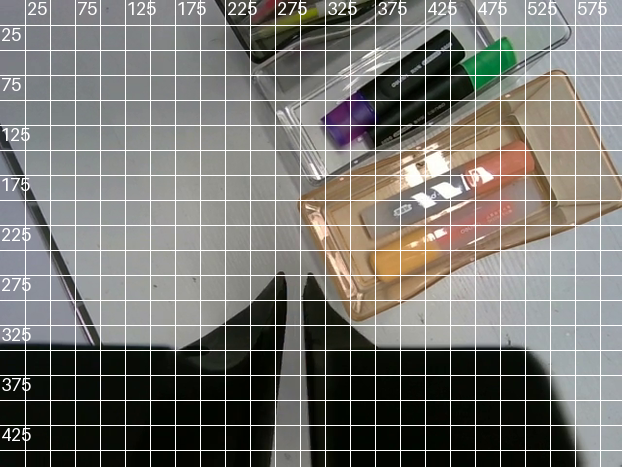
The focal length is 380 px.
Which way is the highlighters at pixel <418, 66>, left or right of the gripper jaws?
right
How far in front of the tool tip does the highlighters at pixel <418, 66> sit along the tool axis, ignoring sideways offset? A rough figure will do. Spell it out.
one hundred seventy millimetres
